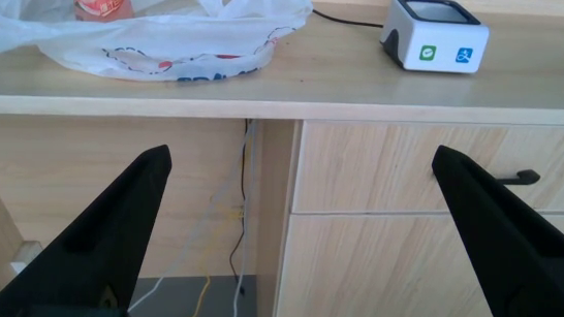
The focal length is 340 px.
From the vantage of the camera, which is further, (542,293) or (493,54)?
(493,54)

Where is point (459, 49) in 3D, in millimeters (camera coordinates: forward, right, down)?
(397, 206, -126)

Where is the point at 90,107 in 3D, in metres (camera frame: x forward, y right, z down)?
(0.301, -0.169, -0.044)

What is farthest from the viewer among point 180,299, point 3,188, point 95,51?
point 180,299

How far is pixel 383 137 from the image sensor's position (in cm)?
35.3

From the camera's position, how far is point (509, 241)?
8.7cm

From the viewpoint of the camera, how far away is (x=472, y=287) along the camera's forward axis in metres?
0.539

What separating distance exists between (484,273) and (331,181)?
0.288 m

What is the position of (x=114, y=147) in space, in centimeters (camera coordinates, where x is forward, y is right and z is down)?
(87.1, -42.9, -2.8)

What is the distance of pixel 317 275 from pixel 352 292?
76mm

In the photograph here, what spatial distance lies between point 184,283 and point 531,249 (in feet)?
3.958

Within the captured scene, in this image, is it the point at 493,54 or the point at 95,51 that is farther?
the point at 493,54

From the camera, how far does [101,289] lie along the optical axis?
0.254 feet

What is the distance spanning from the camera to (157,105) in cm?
30.6

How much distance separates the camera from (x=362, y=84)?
36.9 centimetres

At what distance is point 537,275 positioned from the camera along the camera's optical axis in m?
0.077

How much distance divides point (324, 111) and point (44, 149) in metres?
0.834

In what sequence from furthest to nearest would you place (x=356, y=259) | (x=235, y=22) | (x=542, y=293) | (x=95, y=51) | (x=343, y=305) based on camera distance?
1. (x=343, y=305)
2. (x=356, y=259)
3. (x=235, y=22)
4. (x=95, y=51)
5. (x=542, y=293)

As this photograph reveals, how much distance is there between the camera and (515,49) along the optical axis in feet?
1.714

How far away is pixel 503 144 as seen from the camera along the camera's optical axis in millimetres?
373

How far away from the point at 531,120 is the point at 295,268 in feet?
1.094

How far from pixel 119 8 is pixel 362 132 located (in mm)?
312

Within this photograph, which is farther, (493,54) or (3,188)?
(3,188)
